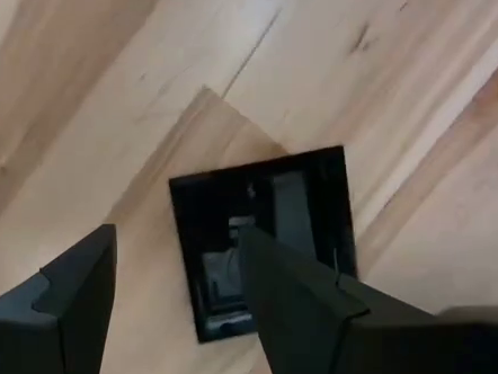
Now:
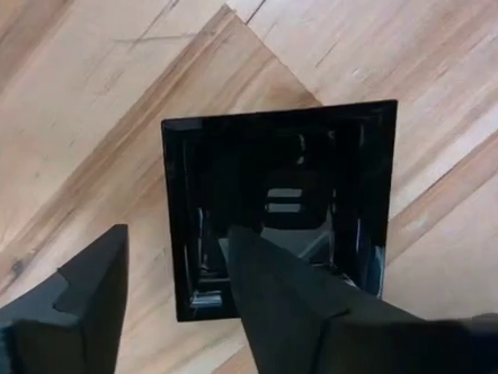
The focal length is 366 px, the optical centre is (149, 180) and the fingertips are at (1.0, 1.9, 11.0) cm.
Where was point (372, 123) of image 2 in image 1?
[329, 161]
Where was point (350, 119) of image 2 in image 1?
[312, 162]
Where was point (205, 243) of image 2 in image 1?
[214, 277]
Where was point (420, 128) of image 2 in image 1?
[366, 164]
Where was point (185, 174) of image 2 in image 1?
[190, 220]
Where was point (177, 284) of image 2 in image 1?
[196, 310]
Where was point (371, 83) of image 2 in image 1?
[322, 133]
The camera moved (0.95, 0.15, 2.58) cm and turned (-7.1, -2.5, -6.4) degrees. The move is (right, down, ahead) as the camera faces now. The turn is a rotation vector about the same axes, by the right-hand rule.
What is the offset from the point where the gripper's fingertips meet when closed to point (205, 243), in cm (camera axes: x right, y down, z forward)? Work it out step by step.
Match in image 1: (214, 277)
Lens distortion: small
With the camera's turn undone = (214, 277) rotated by (7.1, 2.5, 6.4) degrees = (220, 238)
Parallax in x = 220 - 205 = 15 px
Pixels from centre = 220 - 149 = 71 px
Depth = (focal length × move right - pixels from centre × move ahead) / parallax = (366 × 0.95 - 71 × 2.58) / 15 = (347.7 - 183.18) / 15 = 164.52 / 15 = 11.0 cm
Right of the camera = (x - centre x) × depth / focal length = (205 - 149) × 11.0 / 366 = 1.7 cm
Down from the camera = (y - centre y) × depth / focal length = (243 - 180) × 11.0 / 366 = 1.9 cm
Offset = (right, down, depth) - fingertips = (1.7, 1.9, 11.0) - (1.0, 1.9, 11.0) = (0.7, 0.0, 0.0) cm
Would closing now pinch that exact spot? yes
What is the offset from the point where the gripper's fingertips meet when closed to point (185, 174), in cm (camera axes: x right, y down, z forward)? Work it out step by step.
Match in image 1: (190, 220)
Lens distortion: small
With the camera's turn undone = (190, 220) rotated by (7.1, 2.5, 6.4) degrees = (204, 180)
Parallax in x = 204 - 185 = 19 px
Pixels from centre = 204 - 149 = 55 px
Depth = (focal length × move right - pixels from centre × move ahead) / parallax = (366 × 0.95 - 55 × 2.58) / 19 = (347.7 - 141.9) / 19 = 205.8 / 19 = 10.8 cm
Right of the camera = (x - centre x) × depth / focal length = (185 - 149) × 10.8 / 366 = 1.1 cm
Down from the camera = (y - centre y) × depth / focal length = (174 - 180) × 10.8 / 366 = -0.2 cm
Offset = (right, down, depth) - fingertips = (1.1, -0.2, 10.8) - (1.0, 1.9, 11.0) = (0.1, -2.1, -0.2) cm
Would closing now pinch that exact spot? no
